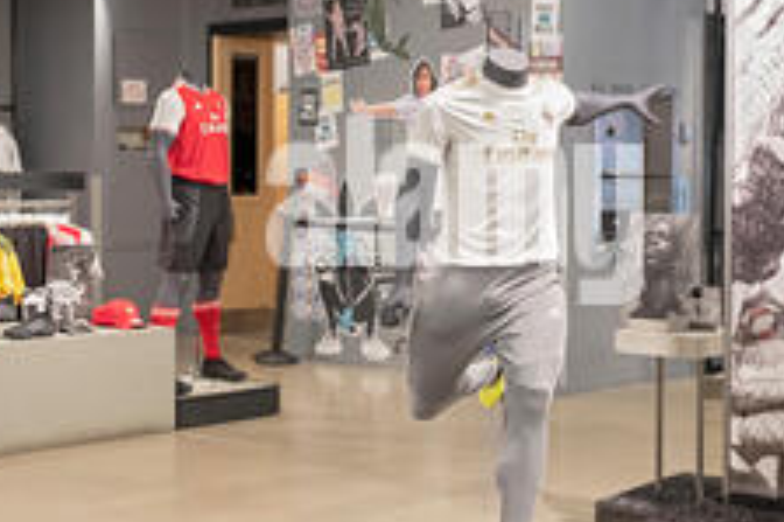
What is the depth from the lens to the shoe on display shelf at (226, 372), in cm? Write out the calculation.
Opposite edges: (200, 369), (247, 375)
Real span across the line of sight ≈ 26.6 cm
Span in the image = sqrt((247 - 200)^2 + (375 - 369)^2) = 47 px
Focal length ≈ 1560 px
Distance = focal length * real span / span in the image = 1560 * 26.6 / 47 = 882.9 cm
